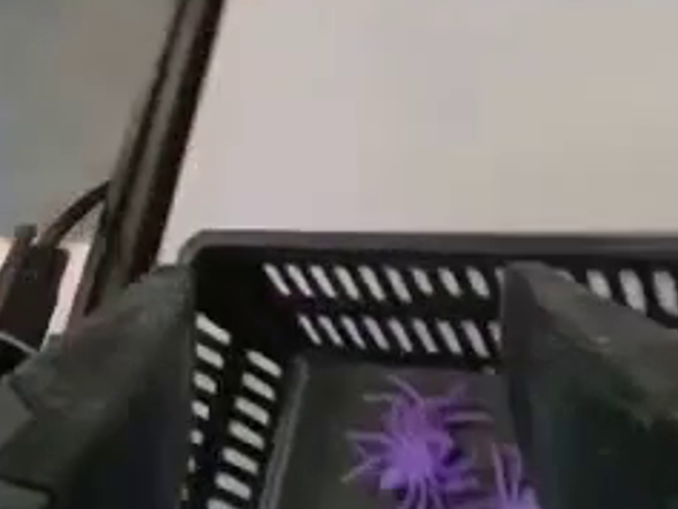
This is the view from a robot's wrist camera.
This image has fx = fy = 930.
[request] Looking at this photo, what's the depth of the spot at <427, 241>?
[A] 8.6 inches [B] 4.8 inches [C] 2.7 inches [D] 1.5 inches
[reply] [A] 8.6 inches
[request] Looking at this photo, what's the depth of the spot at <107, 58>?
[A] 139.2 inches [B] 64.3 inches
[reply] [B] 64.3 inches
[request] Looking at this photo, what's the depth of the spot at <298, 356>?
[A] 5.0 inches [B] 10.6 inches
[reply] [B] 10.6 inches
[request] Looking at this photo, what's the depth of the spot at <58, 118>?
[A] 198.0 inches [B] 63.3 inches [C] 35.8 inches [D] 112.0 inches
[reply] [B] 63.3 inches
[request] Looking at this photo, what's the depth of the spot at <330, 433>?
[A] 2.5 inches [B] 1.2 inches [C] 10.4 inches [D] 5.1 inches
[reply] [C] 10.4 inches
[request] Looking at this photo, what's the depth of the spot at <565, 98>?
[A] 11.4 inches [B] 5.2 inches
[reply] [A] 11.4 inches
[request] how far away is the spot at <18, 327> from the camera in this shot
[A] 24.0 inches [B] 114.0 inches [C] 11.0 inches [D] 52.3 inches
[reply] [C] 11.0 inches
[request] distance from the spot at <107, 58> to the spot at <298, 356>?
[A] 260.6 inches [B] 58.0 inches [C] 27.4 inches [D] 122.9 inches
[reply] [B] 58.0 inches
